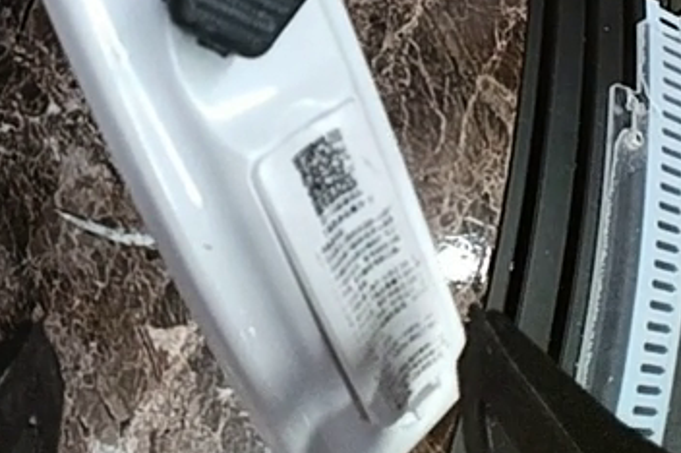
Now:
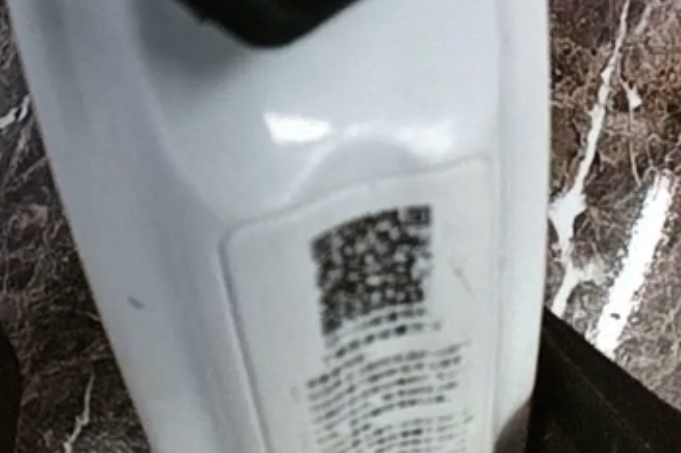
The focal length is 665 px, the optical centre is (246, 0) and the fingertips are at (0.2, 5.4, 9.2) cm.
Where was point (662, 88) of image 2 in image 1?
[363, 1]
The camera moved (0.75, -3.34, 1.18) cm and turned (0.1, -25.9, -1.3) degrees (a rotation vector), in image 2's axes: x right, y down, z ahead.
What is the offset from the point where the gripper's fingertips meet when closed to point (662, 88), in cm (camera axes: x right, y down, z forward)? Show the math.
Same point in image 1: (363, 1)
Lens distortion: too large to triangulate
Depth by eye ≈ 24.3 cm
Right of the camera ≈ 17.7 cm
Down from the camera ≈ 3.7 cm
Offset = (right, down, depth) - fingertips = (17.7, 3.7, 24.3) - (0.2, 5.4, 9.2) = (17.5, -1.7, 15.1) cm
Would closing now pinch that exact spot? no
